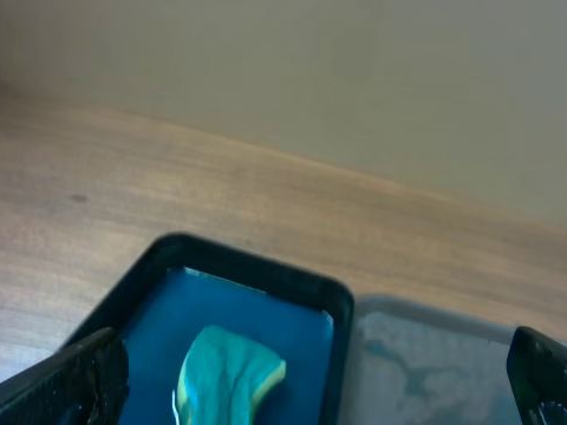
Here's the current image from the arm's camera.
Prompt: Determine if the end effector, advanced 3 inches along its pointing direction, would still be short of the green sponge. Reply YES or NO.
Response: YES

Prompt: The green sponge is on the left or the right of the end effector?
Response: left

